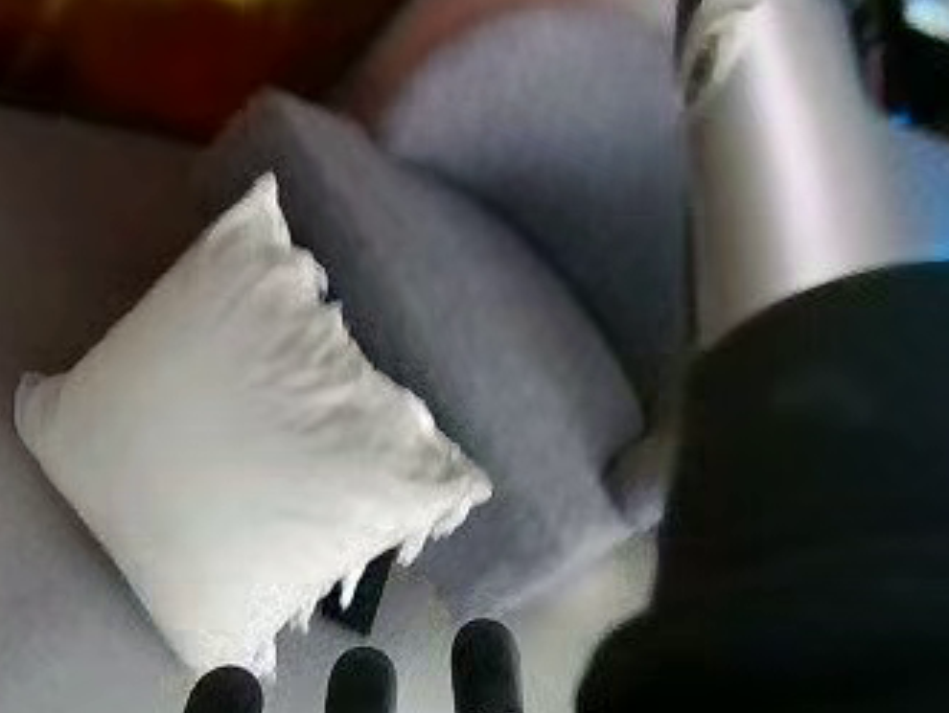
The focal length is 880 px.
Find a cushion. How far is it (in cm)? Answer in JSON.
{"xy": [228, 444], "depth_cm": 81.0}
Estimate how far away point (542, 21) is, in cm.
111.2
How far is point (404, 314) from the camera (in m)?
0.903
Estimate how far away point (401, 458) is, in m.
0.808
